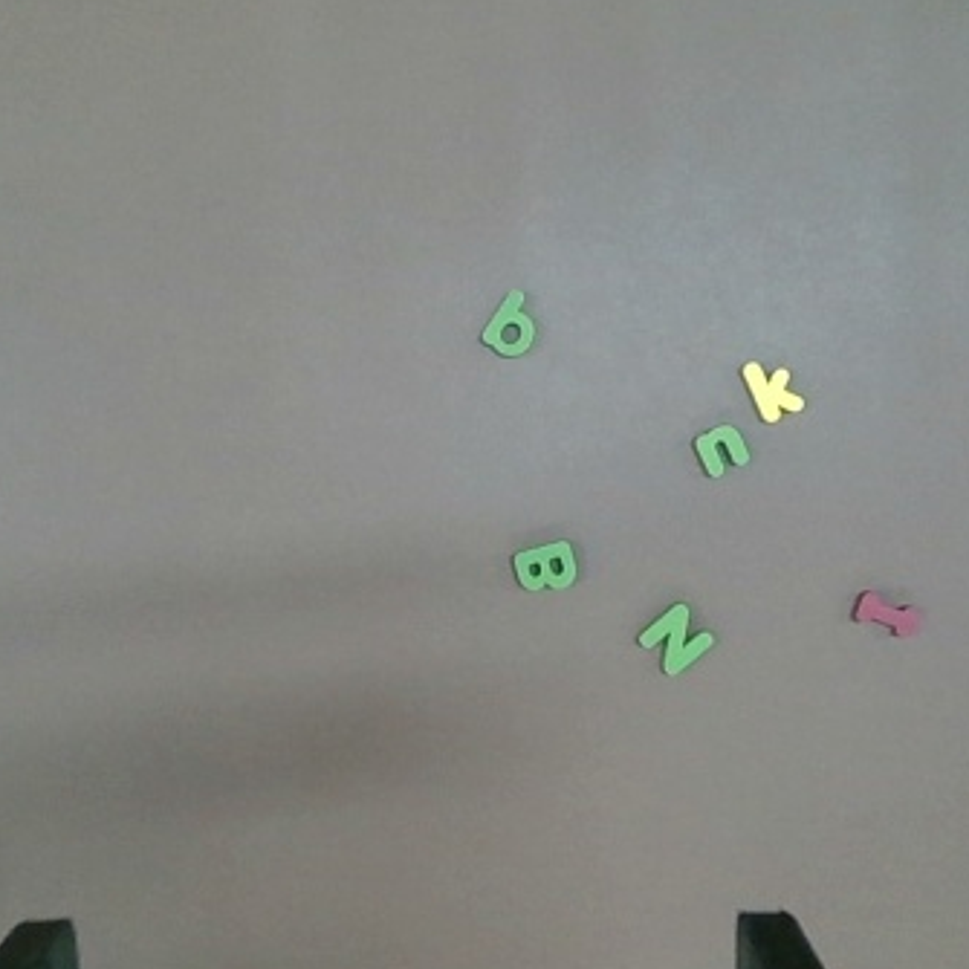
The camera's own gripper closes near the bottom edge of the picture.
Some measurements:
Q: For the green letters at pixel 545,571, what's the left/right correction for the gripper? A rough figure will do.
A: Best guess: 2 inches to the right.
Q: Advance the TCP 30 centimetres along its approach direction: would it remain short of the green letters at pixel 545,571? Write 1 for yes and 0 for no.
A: 1
